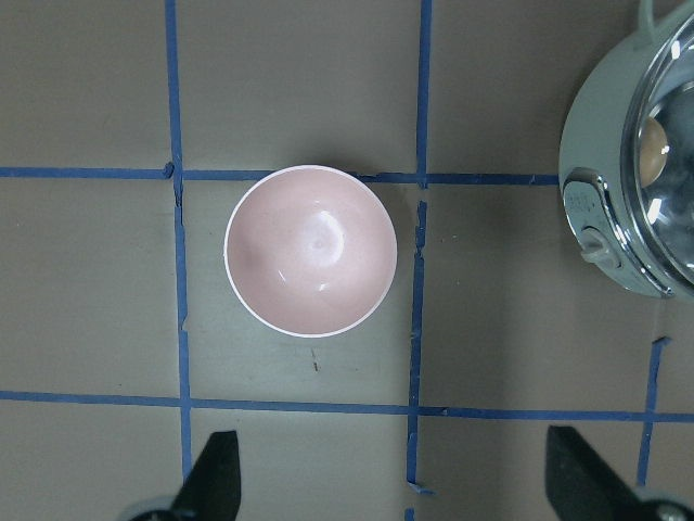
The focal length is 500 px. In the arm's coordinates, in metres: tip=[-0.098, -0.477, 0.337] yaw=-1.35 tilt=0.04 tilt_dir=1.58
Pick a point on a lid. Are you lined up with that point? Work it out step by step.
Lid: pixel (658, 151)
Going straight down, the gripper lands at: (378, 295)
Error right in the image: about 0.226 m
Error up in the image: about 0.114 m
Image right, in the arm's axes = (cos(yaw), sin(yaw)) = (cos(-1.35), sin(-1.35)) = (0.219, -0.976)
Image up, in the arm's axes = (-sin(yaw), cos(yaw)) = (0.976, 0.219)
Move = error right * image right + error up * image up = 0.226 * (0.219, -0.976) + 0.114 * (0.976, 0.219) = (0.161, -0.196) m
Target = tip + move = (-0.098, -0.477) + (0.161, -0.196) = (0.063, -0.673) m
Length of the move = sqrt(0.161^2 + (-0.196)^2) = 0.254 m
Lined up (within 0.02 m)? 0.254 >= 0.02, so no
